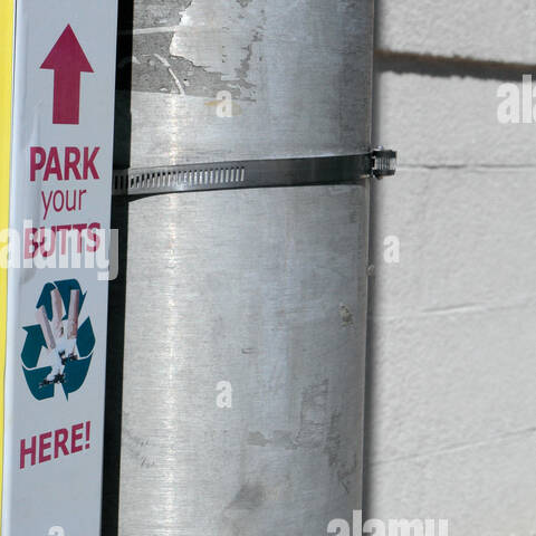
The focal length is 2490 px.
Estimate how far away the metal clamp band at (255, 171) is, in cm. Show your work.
Endpoints: (113, 186), (396, 164)
Actual size ≈ 11.1 cm
Size in the image = √((396 − 113)² + (186 − 164)²) = 284 px
Distance from the camera = focal length × actual size / size in the image = 2490 × 11.1 / 284 = 97.3 cm
